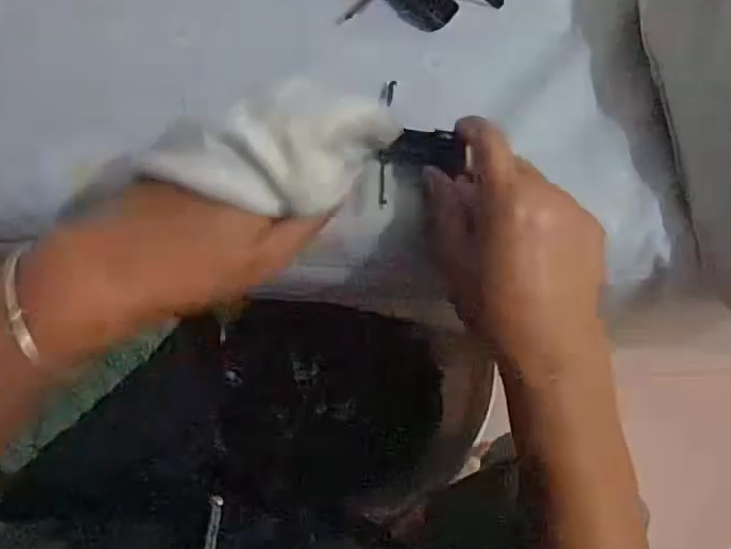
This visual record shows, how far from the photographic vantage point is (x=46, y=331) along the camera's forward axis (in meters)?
0.234

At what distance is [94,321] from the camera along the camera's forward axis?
9.34 inches

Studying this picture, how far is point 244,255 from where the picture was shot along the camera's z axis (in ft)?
0.834

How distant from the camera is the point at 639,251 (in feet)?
1.215

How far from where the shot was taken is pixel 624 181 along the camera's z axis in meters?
0.371

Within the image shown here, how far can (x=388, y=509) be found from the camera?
505 mm

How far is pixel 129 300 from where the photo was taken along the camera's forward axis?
240mm
